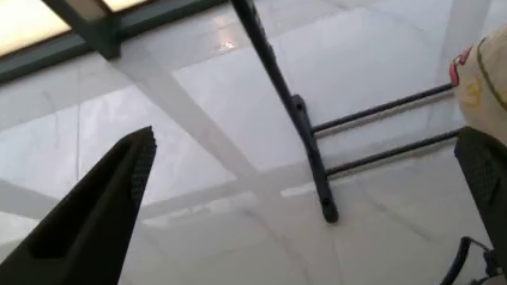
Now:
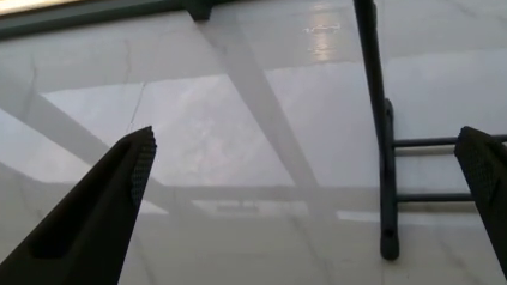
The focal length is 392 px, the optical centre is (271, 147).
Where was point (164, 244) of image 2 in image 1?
[138, 265]
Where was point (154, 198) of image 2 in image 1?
hidden
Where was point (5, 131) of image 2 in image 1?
out of view
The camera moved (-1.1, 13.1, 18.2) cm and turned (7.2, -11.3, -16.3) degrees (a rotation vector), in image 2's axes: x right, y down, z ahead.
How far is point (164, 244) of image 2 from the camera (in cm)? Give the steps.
In image 1: (138, 265)
Lens distortion: small
Corrected for the turn = (138, 265) rotated by (-7.2, 11.3, 16.3) degrees = (182, 281)
Shift in y = 281 - 244 = 37 px
Pixels from centre = 281 - 147 = 134 px
Depth = (focal length * move down - pixels from centre * move ahead) / shift = (392 * 13.1 - 134 * 18.2) / 37 = (5135.2 - 2438.8) / 37 = 2696.4 / 37 = 72.9 cm
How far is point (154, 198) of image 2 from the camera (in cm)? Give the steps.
In image 1: hidden, so can't triangulate
Estimated depth ≈ 79.1 cm
